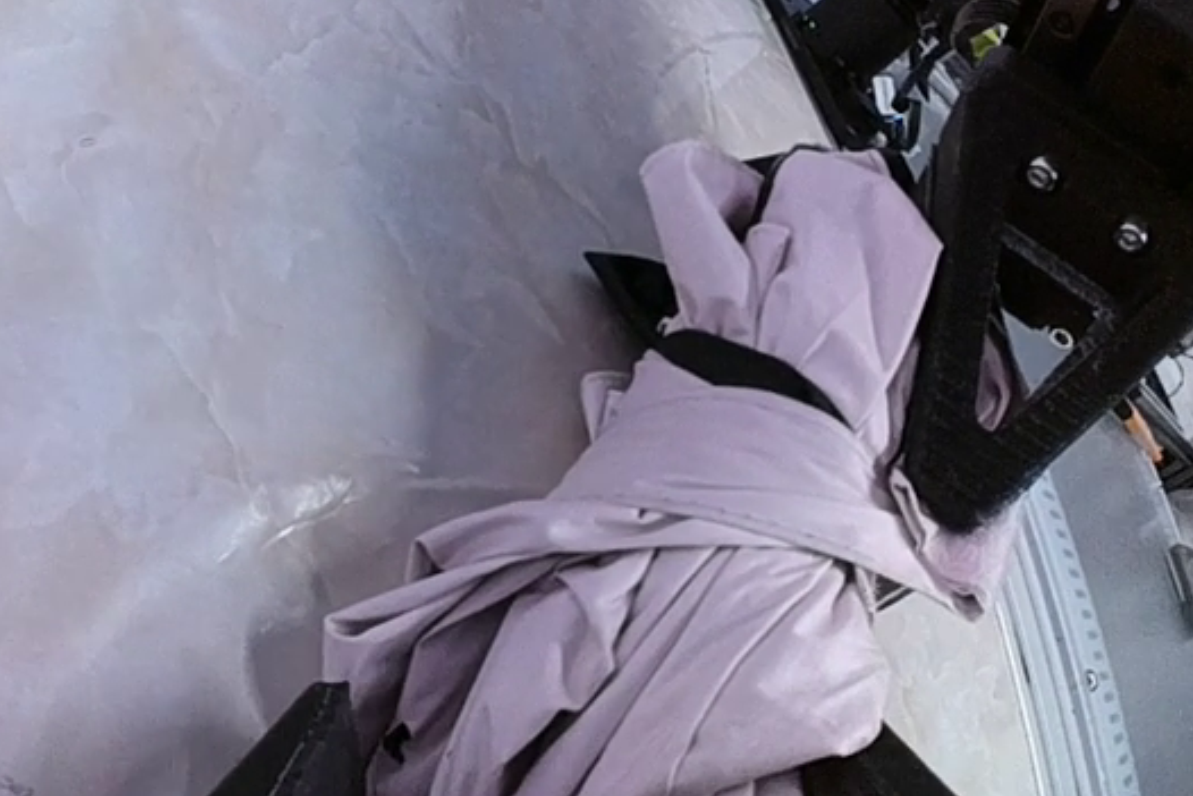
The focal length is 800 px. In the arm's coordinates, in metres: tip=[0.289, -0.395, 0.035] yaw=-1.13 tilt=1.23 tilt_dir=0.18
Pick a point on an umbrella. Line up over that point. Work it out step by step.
Umbrella: pixel (606, 672)
Spot straight below the gripper: (570, 717)
Error right in the image: about -0.007 m, ignoring height (the point only appears right of the landing spot because of the viewpoint)
Error up in the image: about 0.001 m
Image right, in the arm's axes = (cos(yaw), sin(yaw)) = (cos(-1.13), sin(-1.13)) = (0.427, -0.904)
Image up, in the arm's axes = (-sin(yaw), cos(yaw)) = (0.904, 0.427)
Move = error right * image right + error up * image up = -0.007 * (0.427, -0.904) + 0.001 * (0.904, 0.427) = (-0.002, 0.007) m
New position = tip + move = (0.289, -0.395) + (-0.002, 0.007) = (0.287, -0.388) m
Length of the move = sqrt((-0.002)^2 + 0.007^2) = 0.007 m
Lined up before the move (within 0.02 m)? 0.007 < 0.02, so yes
